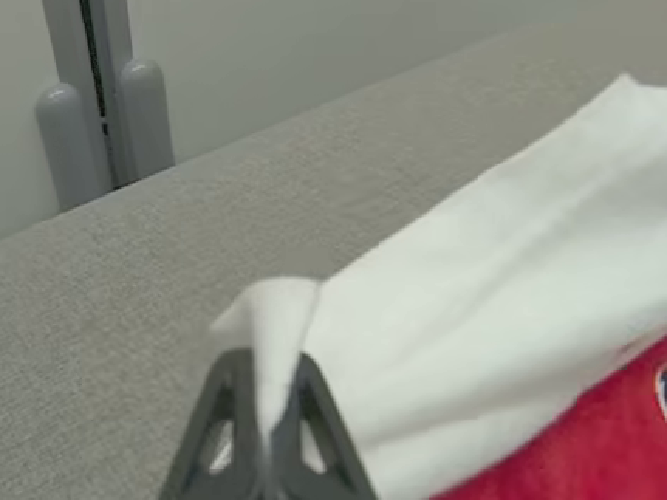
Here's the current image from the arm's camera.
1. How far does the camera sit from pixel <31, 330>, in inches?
Pixel <31, 330> sits about 10.5 in away.
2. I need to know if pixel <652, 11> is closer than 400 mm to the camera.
no
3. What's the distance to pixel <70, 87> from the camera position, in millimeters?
Around 598 mm.
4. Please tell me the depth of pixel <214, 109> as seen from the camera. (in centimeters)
Roughly 70.9 cm from the viewpoint.
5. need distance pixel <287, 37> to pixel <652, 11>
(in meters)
Approximately 0.328 m.
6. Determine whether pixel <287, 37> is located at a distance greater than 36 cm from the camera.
yes
